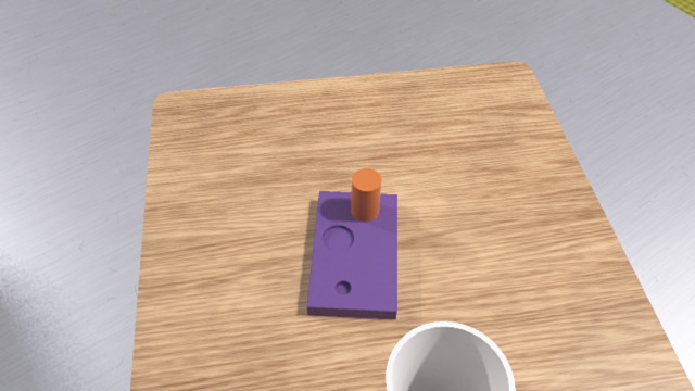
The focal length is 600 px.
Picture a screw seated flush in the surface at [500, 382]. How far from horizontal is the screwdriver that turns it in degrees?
6°
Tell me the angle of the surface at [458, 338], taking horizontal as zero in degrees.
84°
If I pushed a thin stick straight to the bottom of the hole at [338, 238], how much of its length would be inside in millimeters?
4 millimeters
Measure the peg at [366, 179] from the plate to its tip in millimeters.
40 millimeters
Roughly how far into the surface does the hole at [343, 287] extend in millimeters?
6 millimeters
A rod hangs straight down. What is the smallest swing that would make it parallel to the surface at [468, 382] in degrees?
6°
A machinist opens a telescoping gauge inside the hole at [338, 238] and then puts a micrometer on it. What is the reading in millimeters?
26 millimeters
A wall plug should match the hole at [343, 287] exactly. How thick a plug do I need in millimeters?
12 millimeters
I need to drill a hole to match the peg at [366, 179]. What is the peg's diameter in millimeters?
23 millimeters
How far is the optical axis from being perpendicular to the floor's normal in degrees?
52°
